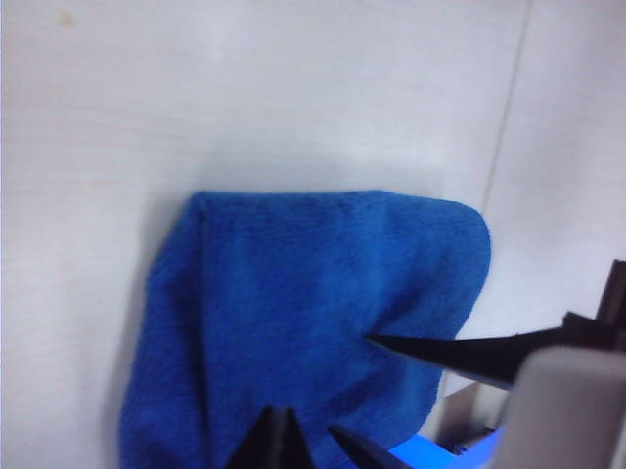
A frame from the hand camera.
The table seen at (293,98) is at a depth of seventeen centimetres.
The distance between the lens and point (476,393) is thirty-four centimetres.
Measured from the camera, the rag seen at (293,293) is seventeen centimetres away.
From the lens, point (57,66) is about twelve centimetres away.
